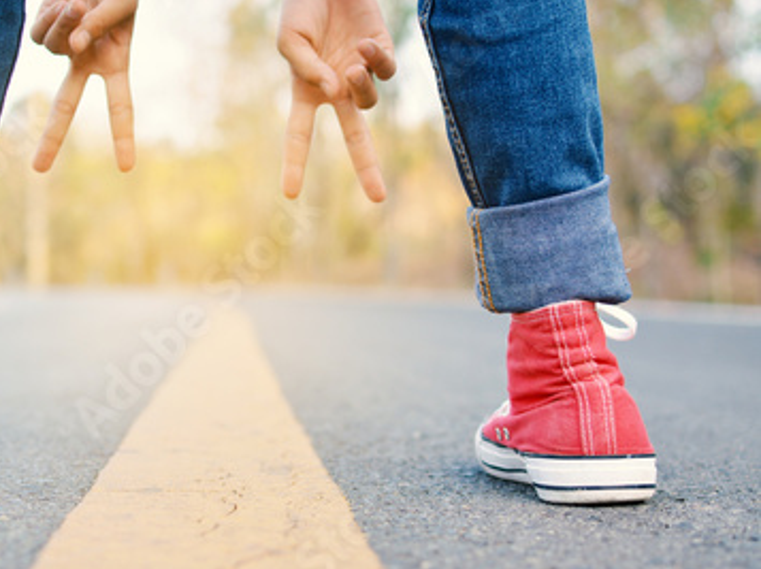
The straight-line distance between the red sneaker @ (570, 412) and the white rubber sole @ (572, 474) is 1.8 inches.
The estimated depth of the white rubber sole @ (572, 474) from the camera is 35.0 inches.
The camera is separated from the red sneaker @ (570, 412) by 35.7 inches.
Judging by eye, the spot at (578, 365) is 36.0 inches from the camera.
The camera is separated from the spot at (529, 52) by 35.7 inches.
Judging by eye, the spot at (608, 290) is 35.9 inches from the camera.
The spot at (510, 73) appears at a camera distance of 35.8 inches.
The distance from the spot at (510, 73) to the spot at (608, 290) is 6.5 inches.
